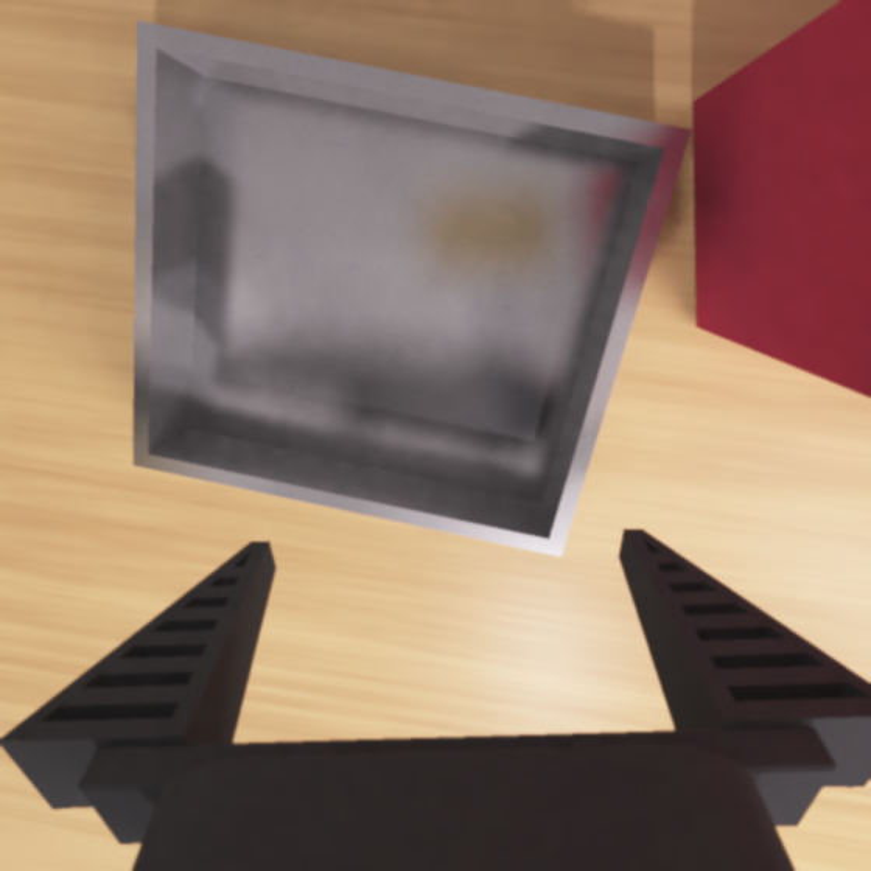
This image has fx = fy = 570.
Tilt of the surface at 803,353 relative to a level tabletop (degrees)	90°
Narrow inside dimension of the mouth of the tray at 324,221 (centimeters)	9.3 cm
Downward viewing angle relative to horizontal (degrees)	70°
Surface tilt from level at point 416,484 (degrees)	89°
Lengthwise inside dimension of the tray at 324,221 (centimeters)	10.8 cm
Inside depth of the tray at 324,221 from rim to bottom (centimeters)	2.2 cm
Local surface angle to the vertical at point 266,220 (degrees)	90°
